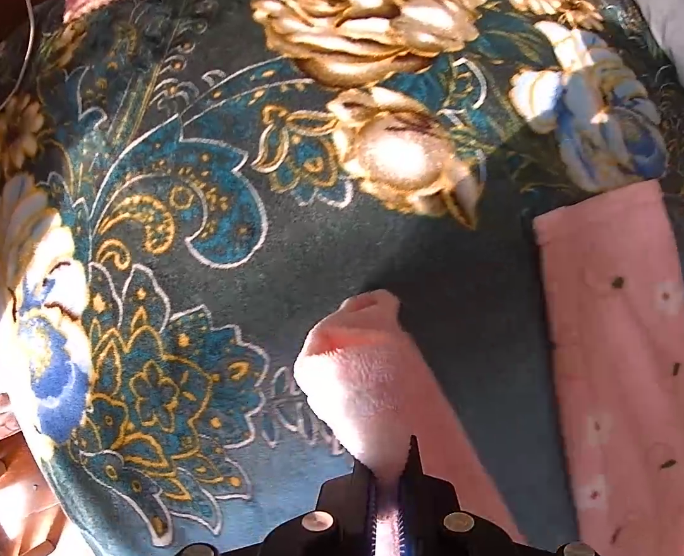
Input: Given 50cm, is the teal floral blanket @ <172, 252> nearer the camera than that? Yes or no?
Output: yes
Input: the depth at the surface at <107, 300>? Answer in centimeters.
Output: It's roughly 22.5cm from the lens.
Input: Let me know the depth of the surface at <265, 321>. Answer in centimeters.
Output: It's roughly 22.9cm from the lens.
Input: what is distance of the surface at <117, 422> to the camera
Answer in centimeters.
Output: Estimated at 21.3cm.
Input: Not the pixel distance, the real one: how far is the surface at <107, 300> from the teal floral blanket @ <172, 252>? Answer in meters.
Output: It's about 0.057m.
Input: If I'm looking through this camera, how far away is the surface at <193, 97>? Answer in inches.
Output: Maybe 10.0in.
